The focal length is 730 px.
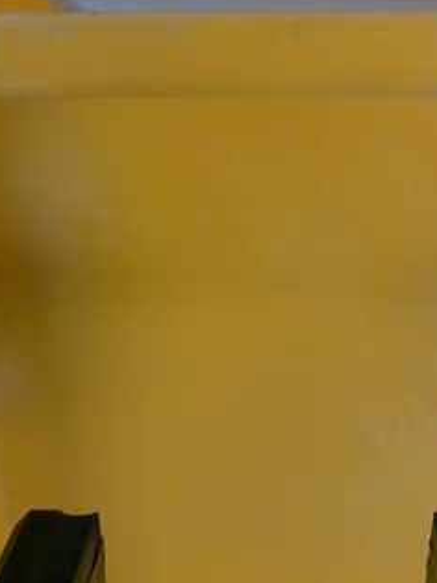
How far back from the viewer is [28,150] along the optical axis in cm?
20.6

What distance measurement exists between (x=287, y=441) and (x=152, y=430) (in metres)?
0.04

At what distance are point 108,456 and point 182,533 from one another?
44 millimetres

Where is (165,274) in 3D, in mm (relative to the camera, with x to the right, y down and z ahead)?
(-16, -6, 224)

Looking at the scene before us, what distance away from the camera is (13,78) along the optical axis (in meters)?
0.13

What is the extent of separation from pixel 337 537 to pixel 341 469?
0.03 m

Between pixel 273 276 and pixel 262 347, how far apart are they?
0.03 metres

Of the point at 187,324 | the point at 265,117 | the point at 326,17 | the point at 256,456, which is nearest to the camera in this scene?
the point at 326,17

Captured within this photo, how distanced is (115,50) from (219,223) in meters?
0.10

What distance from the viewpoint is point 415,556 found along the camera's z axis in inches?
11.05

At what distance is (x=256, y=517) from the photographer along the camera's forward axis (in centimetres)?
27.5

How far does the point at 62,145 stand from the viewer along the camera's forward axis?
0.670 ft

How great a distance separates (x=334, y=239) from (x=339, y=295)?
19 millimetres

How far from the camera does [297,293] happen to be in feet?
0.74

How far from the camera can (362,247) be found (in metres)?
0.21

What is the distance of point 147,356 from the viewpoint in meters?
0.24

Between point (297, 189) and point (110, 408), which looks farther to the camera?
point (110, 408)

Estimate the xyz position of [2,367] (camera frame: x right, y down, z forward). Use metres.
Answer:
(-0.069, 0.023, 0.247)

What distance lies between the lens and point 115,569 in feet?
0.96

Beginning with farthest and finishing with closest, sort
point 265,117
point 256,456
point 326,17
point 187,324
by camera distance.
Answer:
point 256,456 > point 187,324 > point 265,117 > point 326,17

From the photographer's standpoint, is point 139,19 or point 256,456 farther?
point 256,456

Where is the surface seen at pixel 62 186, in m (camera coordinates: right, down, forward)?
(-0.045, -0.031, 0.211)
